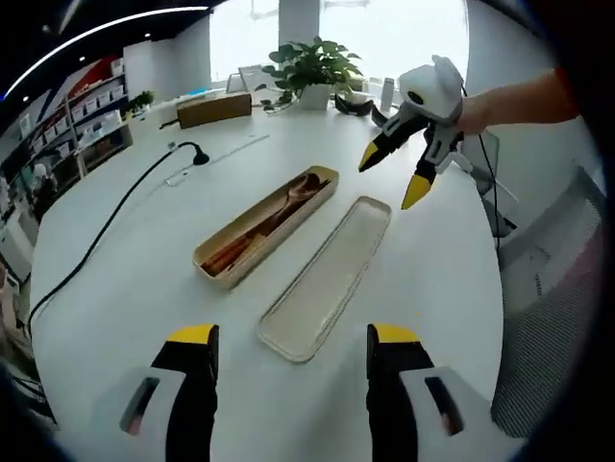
> the depth at the point at x=218, y=282? [centimeters] Leave out the unit.
17.6
> the depth at the point at x=246, y=88? [centimeters] Leave out the unit.
109.5
> the depth at the point at x=209, y=145? [centimeters] Leave out the unit.
45.4
> the depth at the point at x=461, y=217? [centimeters] Leave out the unit.
28.1
